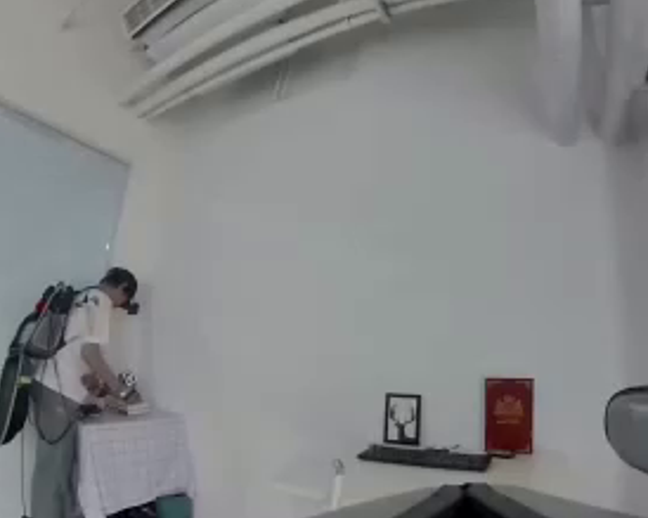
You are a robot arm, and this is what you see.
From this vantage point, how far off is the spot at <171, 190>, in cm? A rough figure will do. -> 275 cm
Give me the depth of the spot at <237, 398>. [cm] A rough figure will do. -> 184 cm
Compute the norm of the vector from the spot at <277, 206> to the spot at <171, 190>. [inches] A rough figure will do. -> 47 in
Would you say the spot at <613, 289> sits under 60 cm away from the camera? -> No
